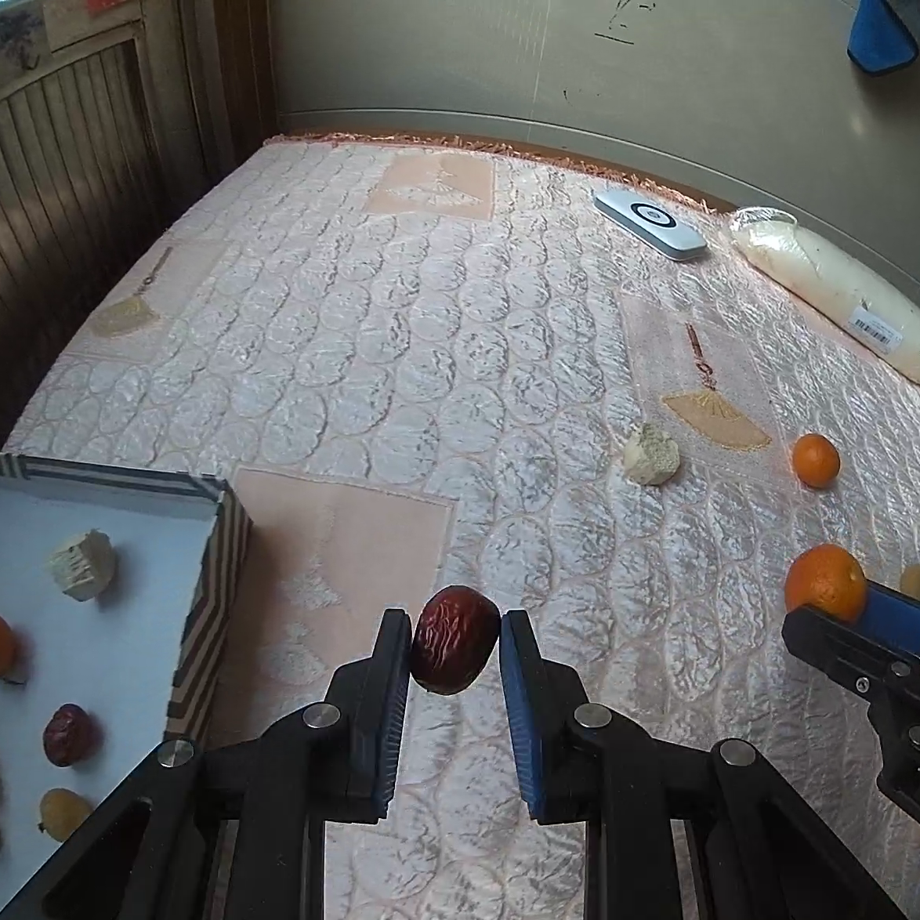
Q: If a divider were set up midway between the held orange @ (825, 581) and the wrinkled red date, which compartment would the wrinkled red date end up in, from the camera's view: left or right?
A. left
B. right
A: A
Q: Seen by the camera, which item is not farther right, the held orange @ (825, 581) or the wrinkled red date?
A. the wrinkled red date
B. the held orange
A: A
